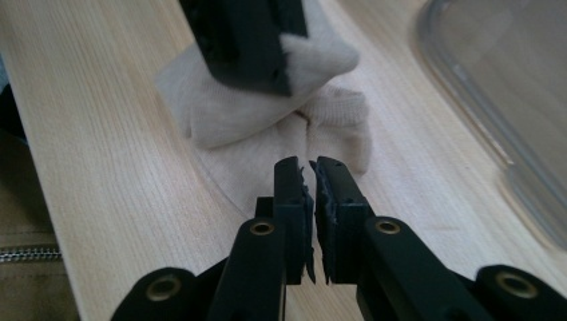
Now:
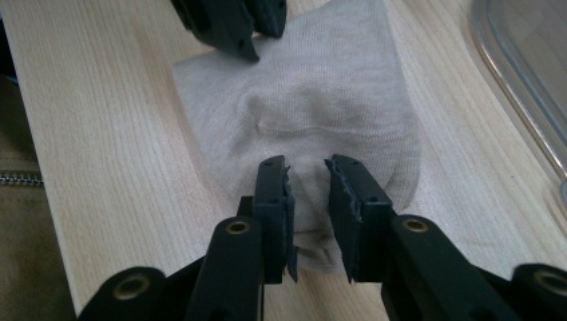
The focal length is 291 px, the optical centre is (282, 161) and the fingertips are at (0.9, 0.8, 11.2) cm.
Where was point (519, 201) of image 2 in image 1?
[475, 188]
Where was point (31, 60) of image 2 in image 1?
[33, 101]
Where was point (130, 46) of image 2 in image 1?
[123, 81]
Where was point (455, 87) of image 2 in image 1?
[411, 96]
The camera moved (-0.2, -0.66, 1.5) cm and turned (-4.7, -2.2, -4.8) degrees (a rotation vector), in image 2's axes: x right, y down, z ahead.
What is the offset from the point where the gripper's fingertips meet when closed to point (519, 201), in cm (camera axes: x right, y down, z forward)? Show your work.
Match in image 1: (475, 188)
Lens distortion: small
With the camera's turn undone = (475, 188) rotated by (4.7, 2.2, 4.8) degrees = (488, 181)
Disparity in x = 488 - 519 = -31 px
Pixels from centre = 488 - 282 = 206 px
Depth = (focal length * move right - pixels from centre * move ahead) / disparity = (291 * (-0.2) - 206 * 1.5) / (-31) = (-58.2 - 309) / (-31) = -367.2 / (-31) = 11.8 cm
Right of the camera = (x - centre x) * depth / focal length = (519 - 282) * 11.8 / 291 = 9.6 cm
Down from the camera = (y - centre y) * depth / focal length = (201 - 161) * 11.8 / 291 = 1.6 cm
From the fingertips = (right, down, depth) - fingertips = (9.6, 1.6, 11.8) - (0.9, 0.8, 11.2) = (8.7, 0.8, 0.6) cm
Would the fingertips close on that exact spot? no
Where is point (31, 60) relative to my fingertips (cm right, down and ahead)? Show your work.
Match in image 1: (33, 101)
Lens distortion: small
With the camera's turn undone = (33, 101) rotated by (4.7, 2.2, 4.8) degrees = (53, 58)
Disparity in x = 53 - 31 = 22 px
Pixels from centre = 53 - 282 = -229 px
Depth = (focal length * move right - pixels from centre * move ahead) / disparity = (291 * (-0.2) - (-229) * 1.5) / 22 = (-58.2 - (-343.5)) / 22 = 285.3 / 22 = 13.0 cm
Right of the camera = (x - centre x) * depth / focal length = (31 - 282) * 13.0 / 291 = -11.2 cm
Down from the camera = (y - centre y) * depth / focal length = (60 - 161) * 13.0 / 291 = -4.5 cm
From the fingertips = (right, down, depth) - fingertips = (-11.2, -4.5, 13.0) - (0.9, 0.8, 11.2) = (-12.1, -5.3, 1.8) cm
Would the fingertips close on that exact spot? no
